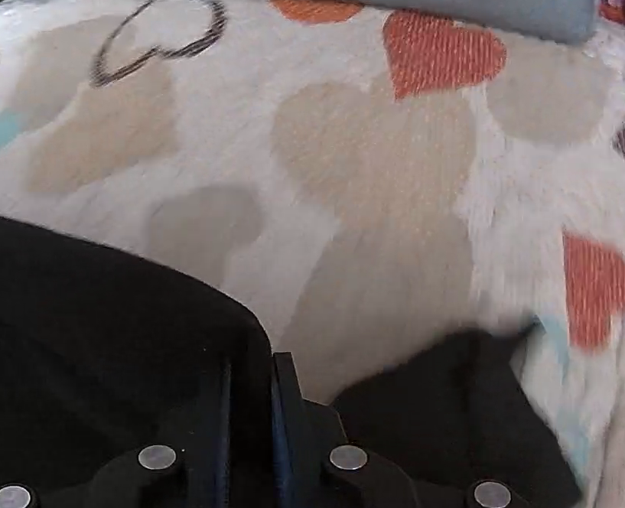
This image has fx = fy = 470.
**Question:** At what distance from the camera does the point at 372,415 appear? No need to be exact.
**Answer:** 0.19 m.

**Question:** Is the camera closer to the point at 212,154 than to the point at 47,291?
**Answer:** No.

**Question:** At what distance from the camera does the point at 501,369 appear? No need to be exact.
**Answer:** 0.19 m.

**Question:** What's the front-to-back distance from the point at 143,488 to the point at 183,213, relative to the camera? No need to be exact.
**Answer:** 0.17 m.

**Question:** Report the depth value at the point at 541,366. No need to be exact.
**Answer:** 0.20 m.

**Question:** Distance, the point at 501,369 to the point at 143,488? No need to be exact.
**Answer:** 0.17 m.

